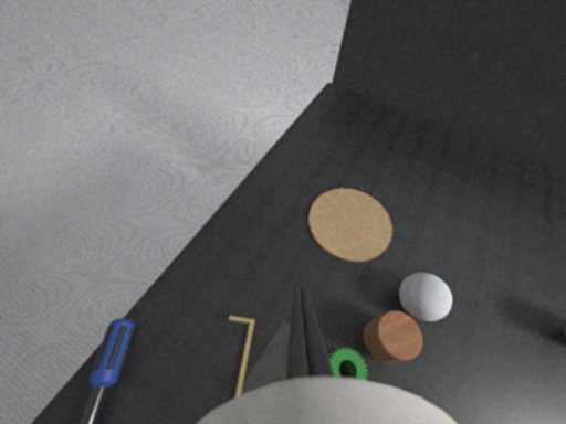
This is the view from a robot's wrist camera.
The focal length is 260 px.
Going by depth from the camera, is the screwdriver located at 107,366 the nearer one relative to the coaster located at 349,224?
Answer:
yes
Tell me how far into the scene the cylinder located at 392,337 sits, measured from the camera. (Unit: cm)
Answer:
19.4 centimetres
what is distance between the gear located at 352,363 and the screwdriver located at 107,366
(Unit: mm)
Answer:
177 millimetres
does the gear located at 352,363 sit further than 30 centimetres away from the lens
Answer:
no
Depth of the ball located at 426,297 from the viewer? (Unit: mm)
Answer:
208 millimetres
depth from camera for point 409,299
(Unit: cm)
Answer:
21.6 centimetres
